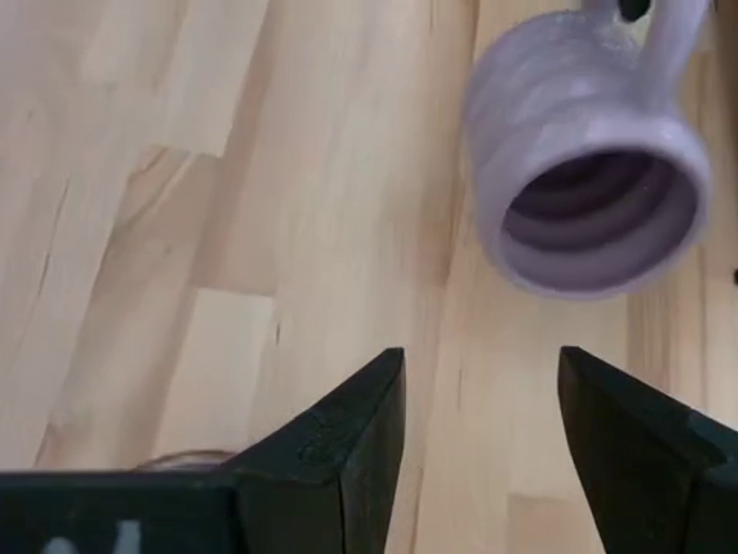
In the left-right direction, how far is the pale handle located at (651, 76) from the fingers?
0.056 meters right or so.
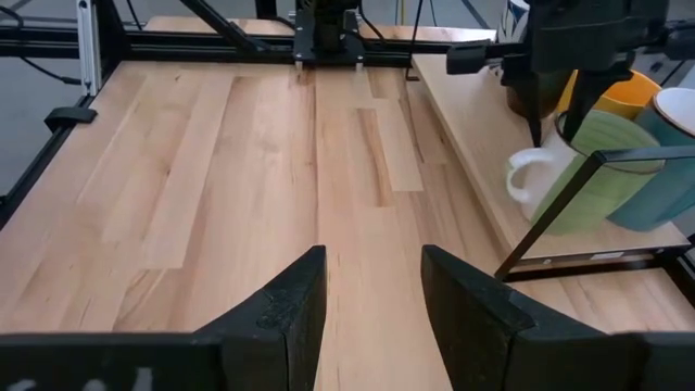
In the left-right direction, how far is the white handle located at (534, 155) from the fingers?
0.158 meters right or so.
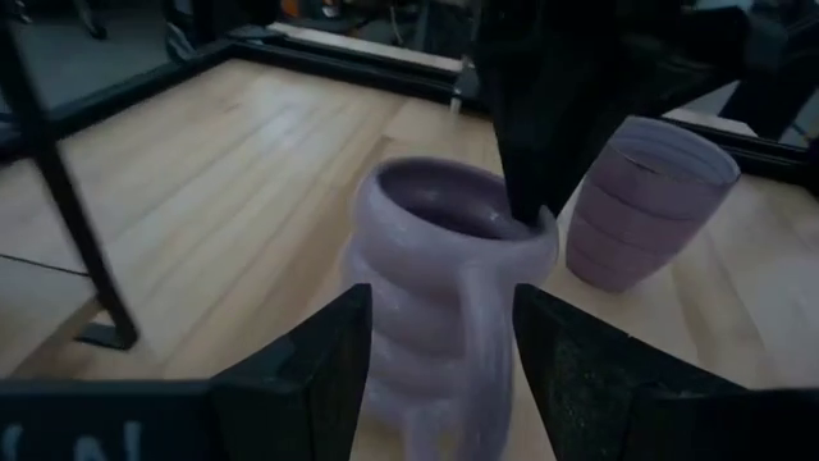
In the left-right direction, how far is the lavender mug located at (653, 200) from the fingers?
0.129 meters right or so.
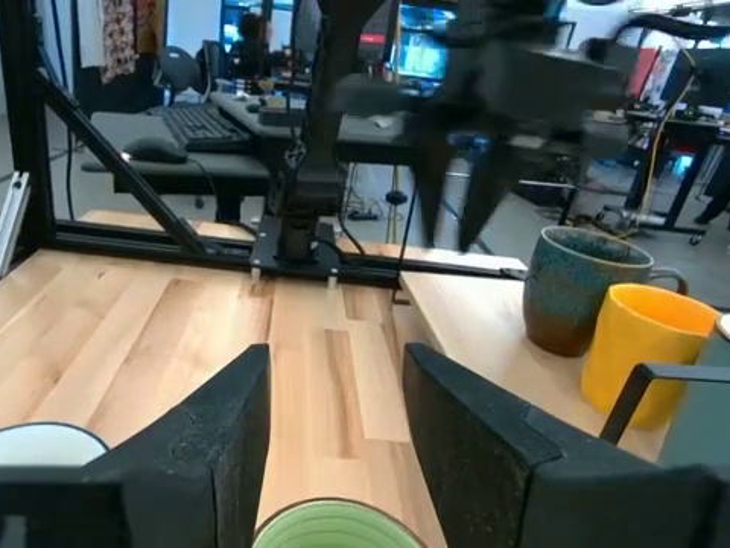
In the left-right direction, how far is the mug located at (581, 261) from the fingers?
0.257 meters right or so.
